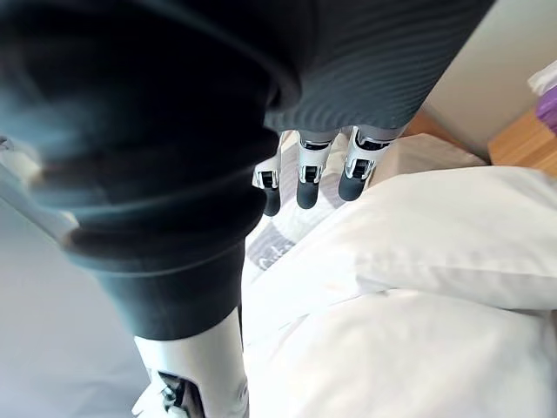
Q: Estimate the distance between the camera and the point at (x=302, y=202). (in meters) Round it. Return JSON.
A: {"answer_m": 0.20}
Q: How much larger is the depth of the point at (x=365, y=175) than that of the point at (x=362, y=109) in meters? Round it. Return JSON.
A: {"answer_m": 0.08}
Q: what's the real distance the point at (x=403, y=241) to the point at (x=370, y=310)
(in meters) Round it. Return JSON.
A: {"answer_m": 0.10}
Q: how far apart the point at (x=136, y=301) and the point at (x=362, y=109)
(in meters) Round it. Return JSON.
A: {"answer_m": 0.08}
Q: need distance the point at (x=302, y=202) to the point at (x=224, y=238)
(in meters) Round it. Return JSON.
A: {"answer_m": 0.15}
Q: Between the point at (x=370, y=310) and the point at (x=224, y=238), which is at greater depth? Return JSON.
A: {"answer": "point at (x=370, y=310)"}
